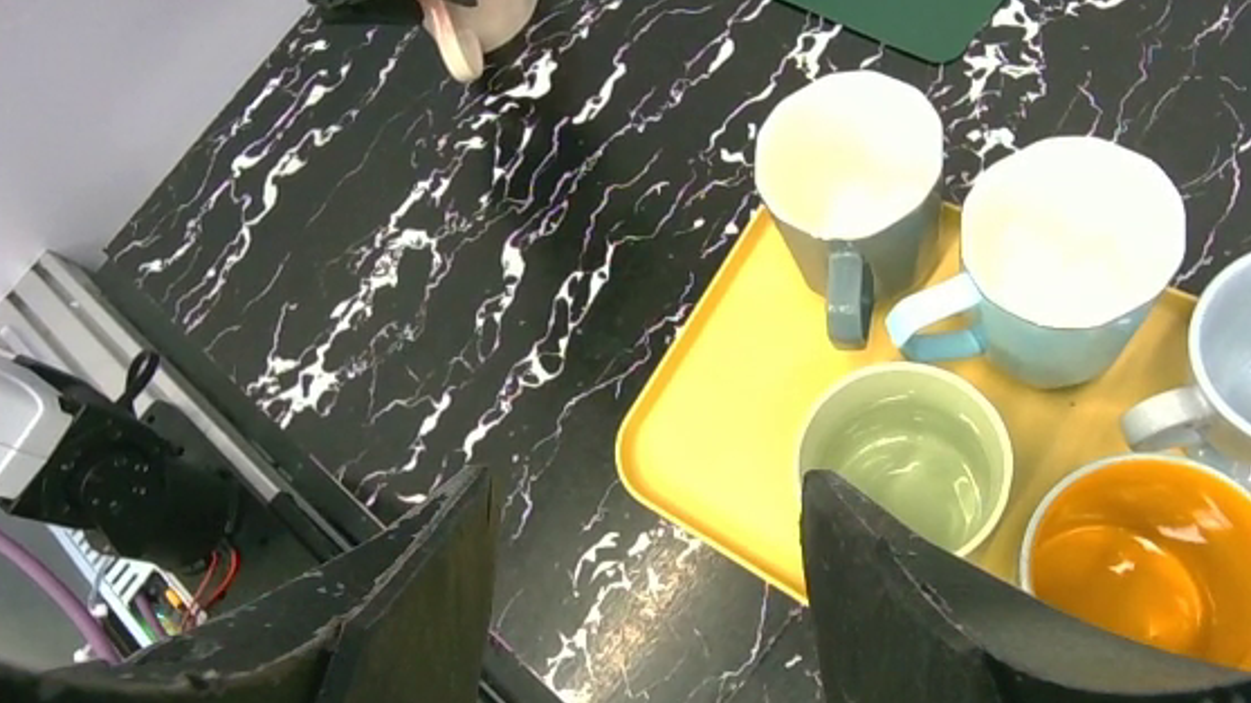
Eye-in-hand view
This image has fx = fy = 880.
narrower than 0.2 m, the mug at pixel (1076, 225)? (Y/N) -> Y
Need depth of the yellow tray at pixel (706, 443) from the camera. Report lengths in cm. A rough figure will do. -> It's roughly 47 cm from the lens.
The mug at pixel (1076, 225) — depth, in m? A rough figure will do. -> Looks like 0.34 m.
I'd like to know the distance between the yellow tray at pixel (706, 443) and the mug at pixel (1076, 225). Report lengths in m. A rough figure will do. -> Approximately 0.21 m.
